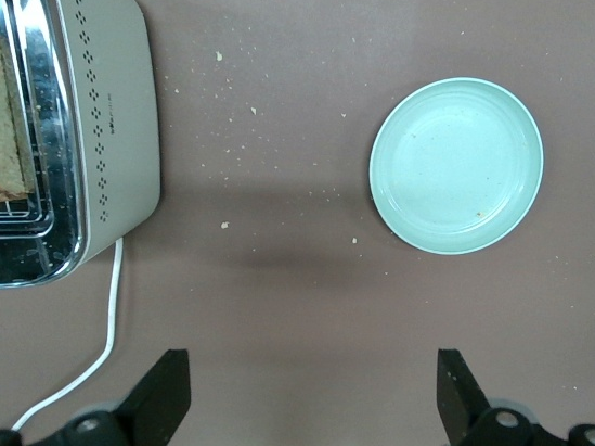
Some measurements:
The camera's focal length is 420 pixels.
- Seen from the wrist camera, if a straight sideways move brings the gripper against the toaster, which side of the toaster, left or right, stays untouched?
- Left
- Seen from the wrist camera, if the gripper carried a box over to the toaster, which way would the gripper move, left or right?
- Left
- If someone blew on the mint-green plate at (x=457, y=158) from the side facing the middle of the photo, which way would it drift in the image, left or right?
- Right
